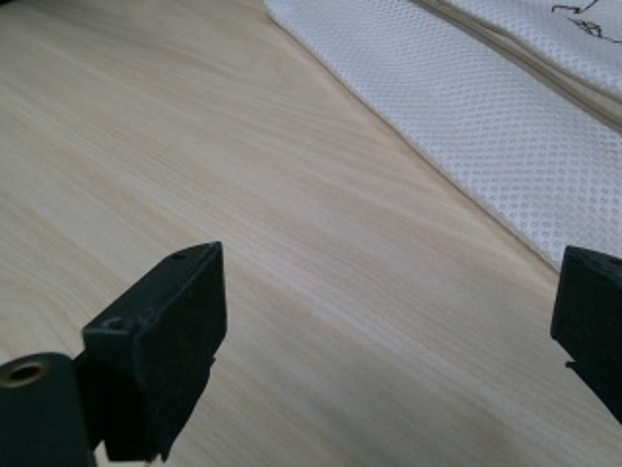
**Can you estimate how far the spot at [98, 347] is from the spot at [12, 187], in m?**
0.171 m

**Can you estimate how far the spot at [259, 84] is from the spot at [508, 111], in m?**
0.126 m

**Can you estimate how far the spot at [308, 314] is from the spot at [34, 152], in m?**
0.160 m

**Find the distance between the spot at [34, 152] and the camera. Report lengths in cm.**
21.0 cm

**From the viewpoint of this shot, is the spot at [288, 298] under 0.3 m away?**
yes

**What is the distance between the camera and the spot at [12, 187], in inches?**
7.8 in

